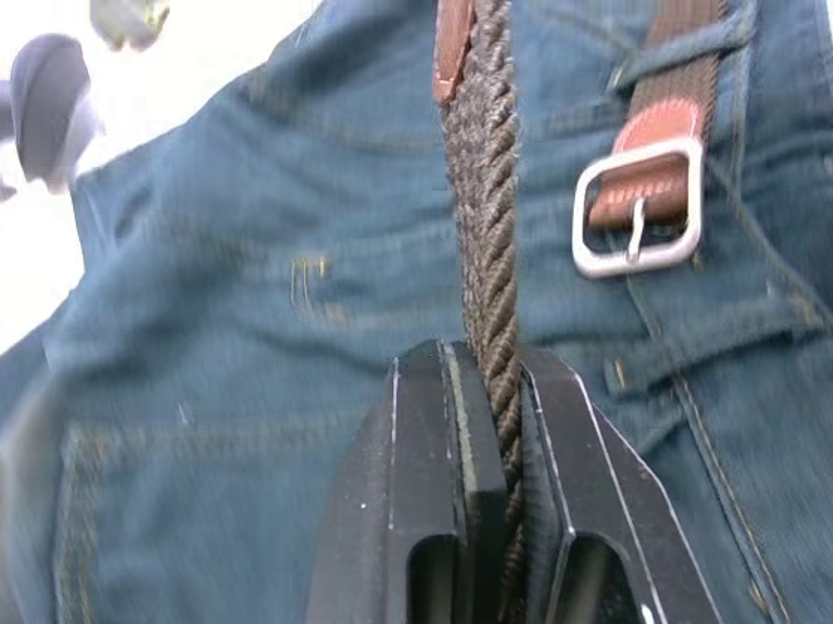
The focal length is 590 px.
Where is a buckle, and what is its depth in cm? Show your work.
Position in the image: (638, 259)
Opposite edges: (574, 207), (701, 207)
Size in the image = 701 − 574 = 127 px
Real size ≈ 4.1 cm
Distance = focal length × real size ÷ size in the image = 590 × 4.1 ÷ 127 = 19.0 cm
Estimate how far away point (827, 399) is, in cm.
14.6
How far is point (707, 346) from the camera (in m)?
0.17
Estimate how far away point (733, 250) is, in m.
0.17
